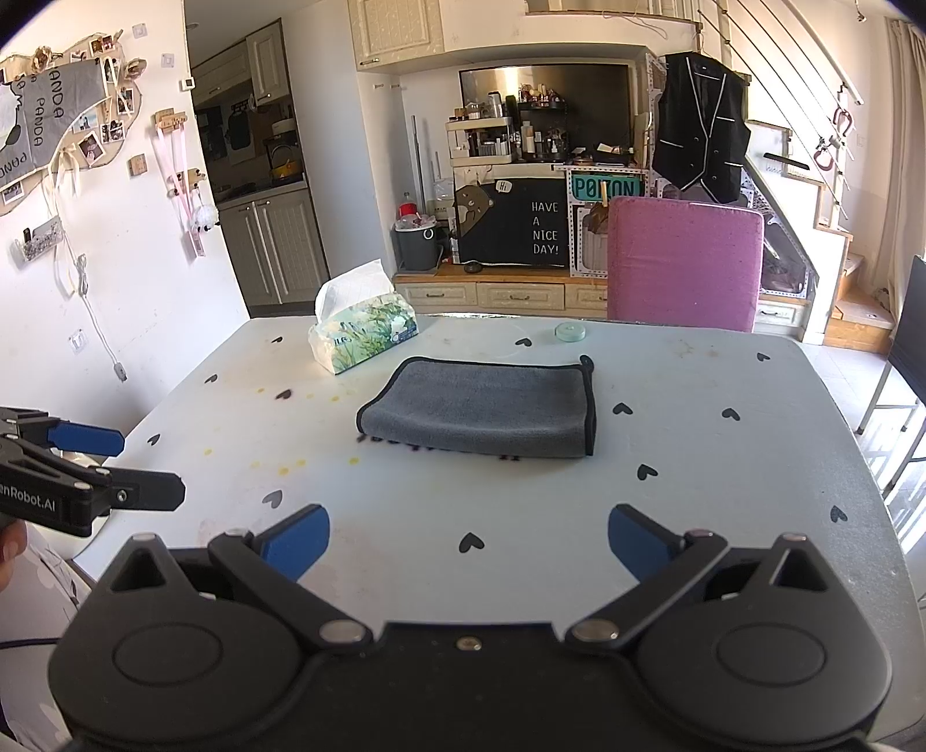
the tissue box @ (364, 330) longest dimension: 7.1 inches.
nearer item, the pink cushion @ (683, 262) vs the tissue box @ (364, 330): The tissue box.
